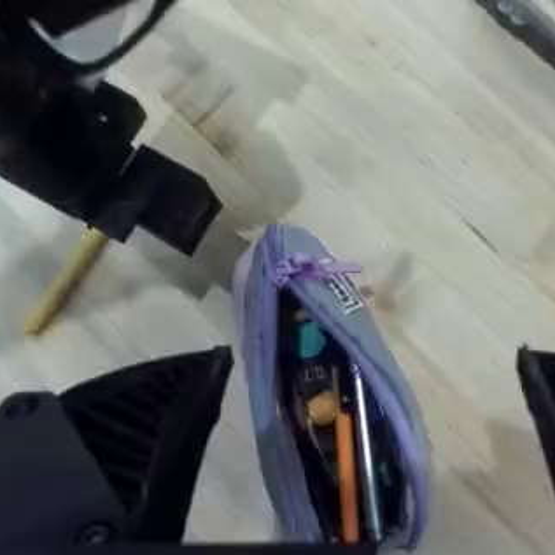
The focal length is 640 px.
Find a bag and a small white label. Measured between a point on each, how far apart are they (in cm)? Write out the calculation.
Bag: at (312, 342), depth ≈ 41.5 cm
Small white label: at (338, 282), depth ≈ 40.2 cm
Gap in the image plane ≈ 4.2 cm
Depth gap = 41.5 - 40.2 = 1.3 cm
Straight-line distance = √(gap in the image plane² + depth gap²) = √(4.2² + 1.3²) = 4.4 cm
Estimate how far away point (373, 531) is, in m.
0.385
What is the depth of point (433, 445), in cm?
43.4
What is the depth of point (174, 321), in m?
0.451
